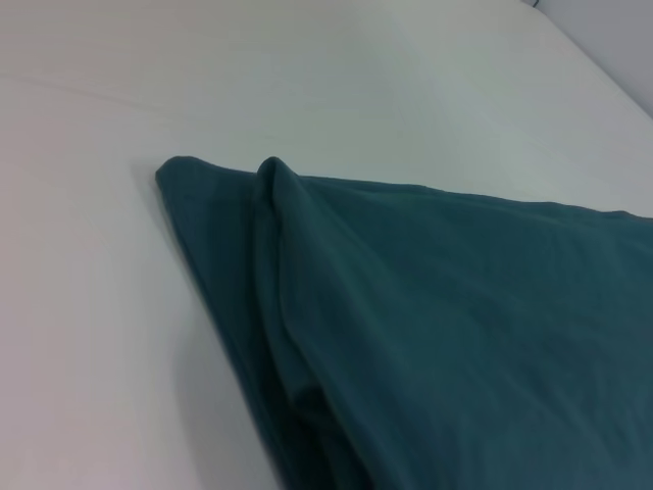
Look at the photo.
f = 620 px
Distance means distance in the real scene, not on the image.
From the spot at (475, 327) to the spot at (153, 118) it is 7.8 inches.
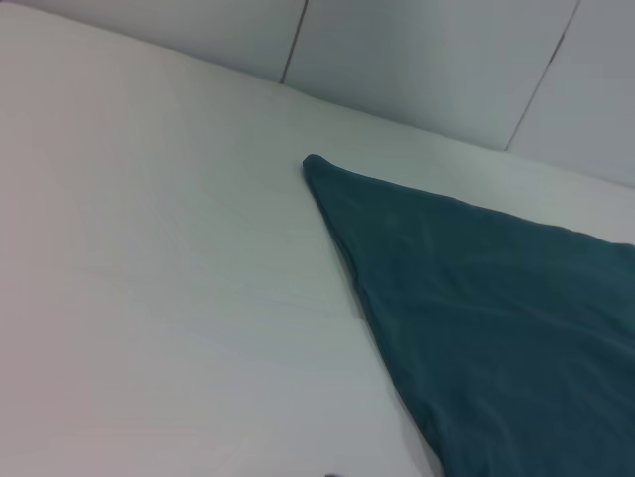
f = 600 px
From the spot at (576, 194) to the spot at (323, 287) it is 25.4 inches.
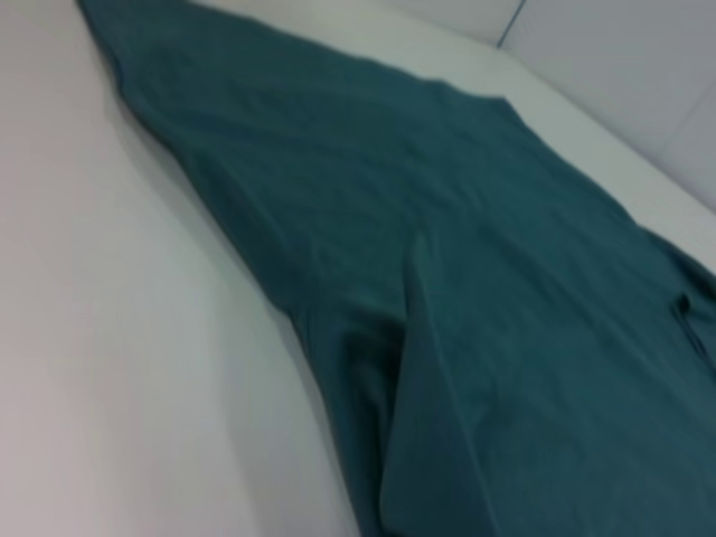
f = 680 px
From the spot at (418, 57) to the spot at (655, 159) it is 16.0 inches.
